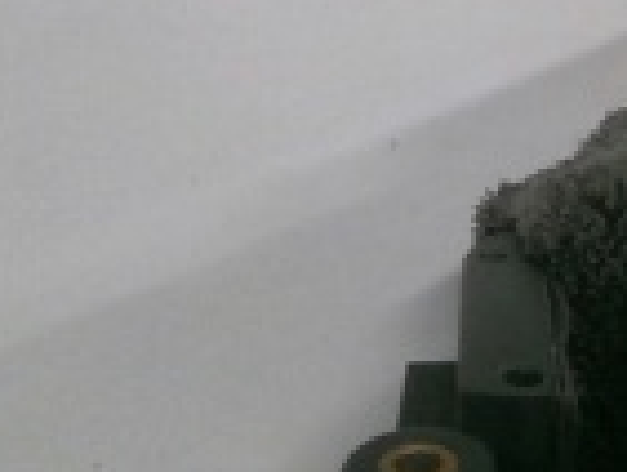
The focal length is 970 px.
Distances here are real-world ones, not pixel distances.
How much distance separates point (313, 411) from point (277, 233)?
0.93 inches

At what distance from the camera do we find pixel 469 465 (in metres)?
0.069

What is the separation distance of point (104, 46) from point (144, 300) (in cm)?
3.6

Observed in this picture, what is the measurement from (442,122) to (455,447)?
0.073 meters

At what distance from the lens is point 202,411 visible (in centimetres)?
11.4

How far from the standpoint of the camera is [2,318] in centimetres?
11.6

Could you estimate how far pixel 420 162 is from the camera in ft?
0.436

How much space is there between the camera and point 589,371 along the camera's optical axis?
91mm

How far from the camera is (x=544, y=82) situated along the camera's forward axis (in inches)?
5.60

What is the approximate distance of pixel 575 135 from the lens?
0.139m

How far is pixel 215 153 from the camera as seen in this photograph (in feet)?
0.423

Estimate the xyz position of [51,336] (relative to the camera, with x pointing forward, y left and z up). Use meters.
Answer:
(0.116, 0.029, -0.011)

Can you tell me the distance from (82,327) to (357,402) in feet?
0.107

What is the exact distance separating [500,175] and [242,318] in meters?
0.041

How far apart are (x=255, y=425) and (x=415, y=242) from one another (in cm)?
3.2

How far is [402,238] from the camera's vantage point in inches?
5.01

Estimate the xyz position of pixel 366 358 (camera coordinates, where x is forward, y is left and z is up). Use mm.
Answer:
(119, -7, -15)

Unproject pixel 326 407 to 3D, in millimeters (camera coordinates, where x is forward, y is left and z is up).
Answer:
(116, -2, -20)
